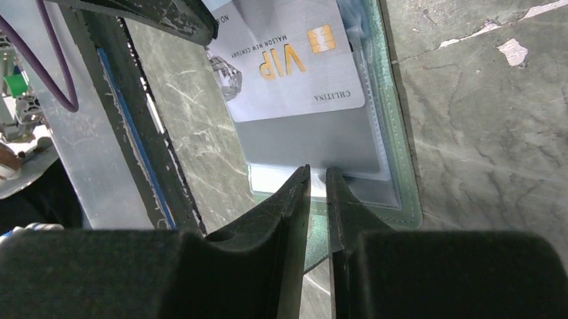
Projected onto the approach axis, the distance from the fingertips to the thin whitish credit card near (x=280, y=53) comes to 1.4 inches.
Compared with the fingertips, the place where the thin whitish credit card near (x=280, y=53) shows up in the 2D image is higher.
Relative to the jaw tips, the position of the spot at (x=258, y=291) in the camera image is lower.
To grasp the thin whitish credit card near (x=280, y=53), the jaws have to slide left.
